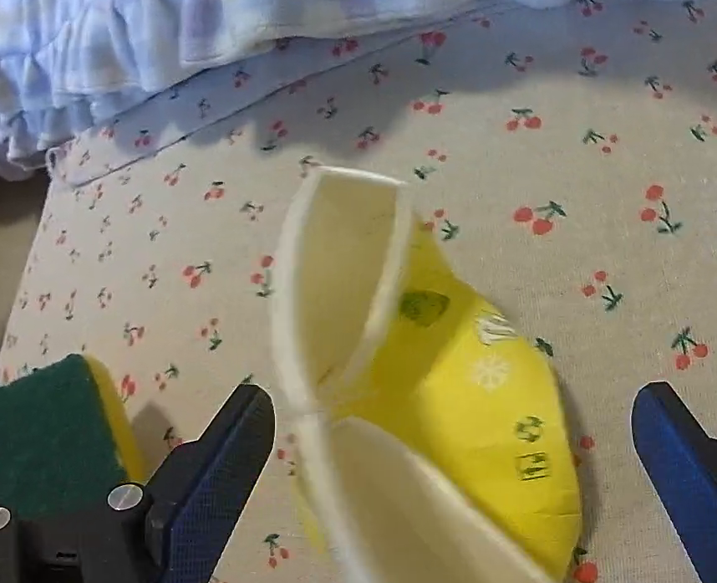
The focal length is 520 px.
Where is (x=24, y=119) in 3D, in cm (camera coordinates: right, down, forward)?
(-33.6, -15.4, 40.7)

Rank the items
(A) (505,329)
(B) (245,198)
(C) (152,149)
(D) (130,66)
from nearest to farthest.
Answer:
(A) (505,329) → (B) (245,198) → (D) (130,66) → (C) (152,149)

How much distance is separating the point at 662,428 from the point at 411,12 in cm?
17.0

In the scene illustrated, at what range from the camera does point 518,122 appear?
182 millimetres

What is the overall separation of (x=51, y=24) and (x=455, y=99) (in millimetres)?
325

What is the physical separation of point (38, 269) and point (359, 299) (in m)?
0.30

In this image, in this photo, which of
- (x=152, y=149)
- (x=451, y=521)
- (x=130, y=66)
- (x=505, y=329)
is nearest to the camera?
(x=451, y=521)

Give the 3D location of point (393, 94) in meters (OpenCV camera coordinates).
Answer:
(0.014, -0.088, 0.220)

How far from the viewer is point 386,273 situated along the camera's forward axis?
126 millimetres

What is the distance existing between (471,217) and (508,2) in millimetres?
99

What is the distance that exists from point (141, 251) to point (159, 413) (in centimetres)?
9.3

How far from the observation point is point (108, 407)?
0.559ft

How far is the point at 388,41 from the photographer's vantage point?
222 millimetres

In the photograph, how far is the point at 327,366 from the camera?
11.6 cm

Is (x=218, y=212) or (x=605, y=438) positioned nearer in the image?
(x=605, y=438)

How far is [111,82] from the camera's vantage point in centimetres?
26.5

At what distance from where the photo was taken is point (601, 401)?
131 millimetres

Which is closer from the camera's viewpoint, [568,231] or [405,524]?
[405,524]

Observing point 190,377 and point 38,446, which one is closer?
point 38,446

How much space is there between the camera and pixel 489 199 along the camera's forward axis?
17.5cm

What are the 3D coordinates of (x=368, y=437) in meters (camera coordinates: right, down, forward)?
(0.001, 0.033, 0.113)

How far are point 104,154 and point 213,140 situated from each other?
0.11 m

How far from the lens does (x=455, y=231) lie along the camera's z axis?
0.18 m
